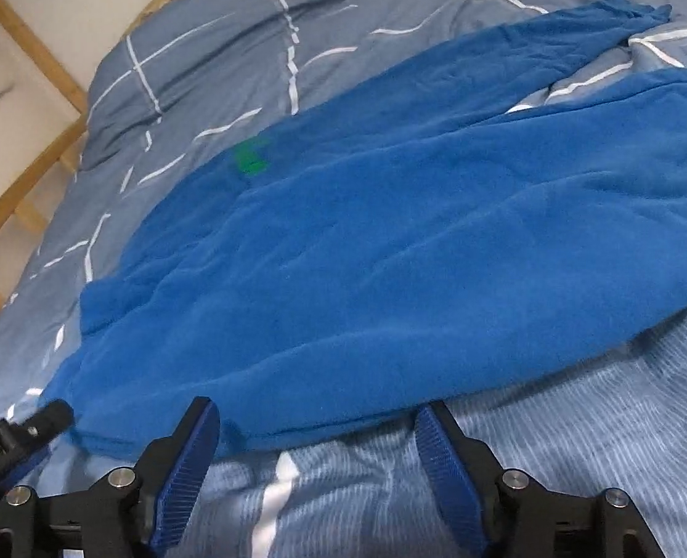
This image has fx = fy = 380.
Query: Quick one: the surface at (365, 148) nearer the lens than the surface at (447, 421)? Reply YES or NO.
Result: NO
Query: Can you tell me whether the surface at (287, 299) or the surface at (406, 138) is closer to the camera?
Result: the surface at (287, 299)
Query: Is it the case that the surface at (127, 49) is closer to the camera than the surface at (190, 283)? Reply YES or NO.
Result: NO
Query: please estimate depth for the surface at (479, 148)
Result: 6.9in
